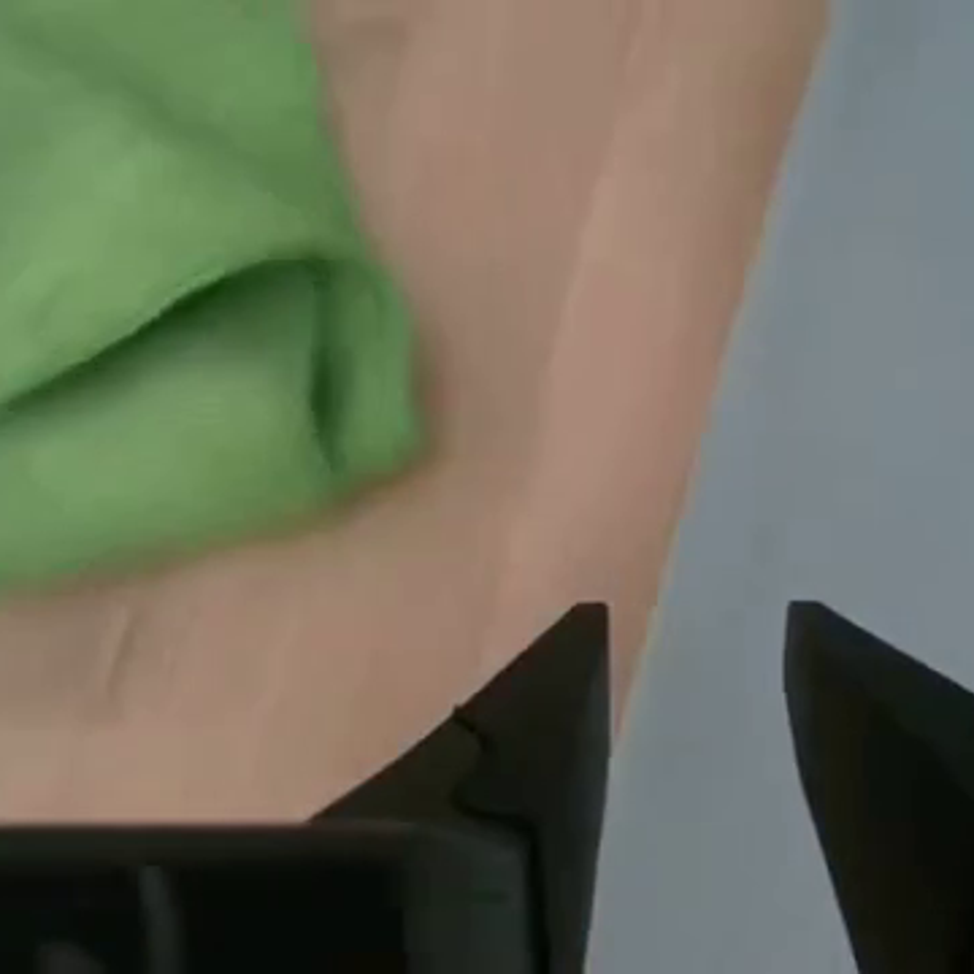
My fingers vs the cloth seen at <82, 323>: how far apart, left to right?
Roughly 10 cm left for the cloth seen at <82, 323>.

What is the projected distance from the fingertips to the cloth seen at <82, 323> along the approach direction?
About 5 cm along the axis.

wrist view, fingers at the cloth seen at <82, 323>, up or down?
Shift up.

